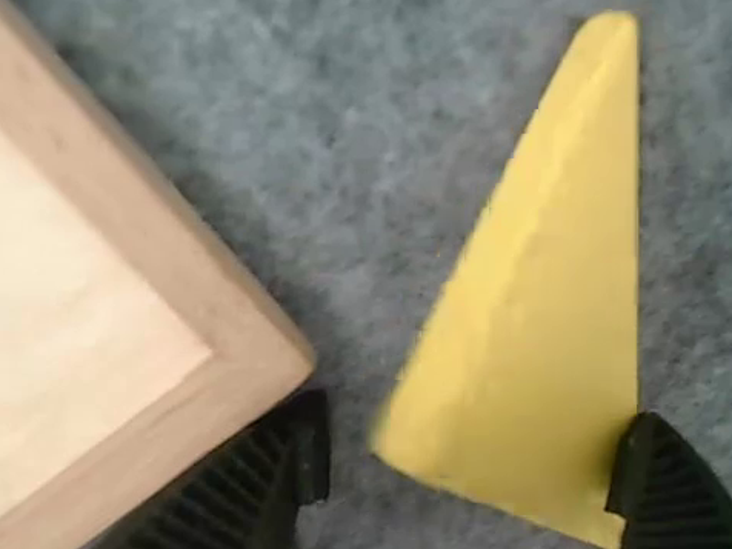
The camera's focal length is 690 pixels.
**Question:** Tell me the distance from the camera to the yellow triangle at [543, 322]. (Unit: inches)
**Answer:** 4.3 in

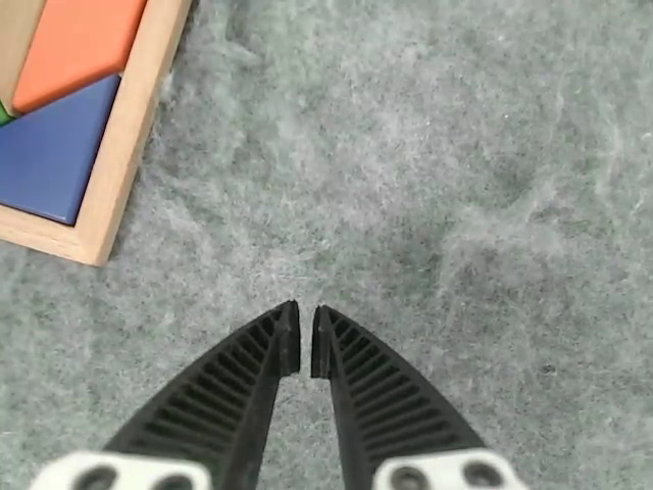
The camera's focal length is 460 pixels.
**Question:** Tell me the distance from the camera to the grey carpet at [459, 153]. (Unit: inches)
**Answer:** 6.4 in

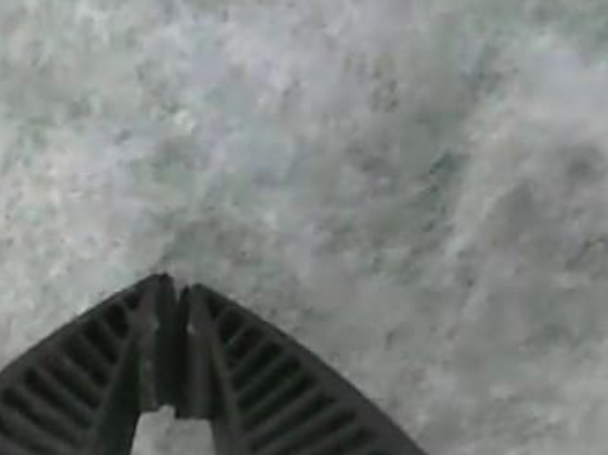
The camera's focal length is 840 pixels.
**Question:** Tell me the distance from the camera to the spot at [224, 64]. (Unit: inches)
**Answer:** 4.7 in

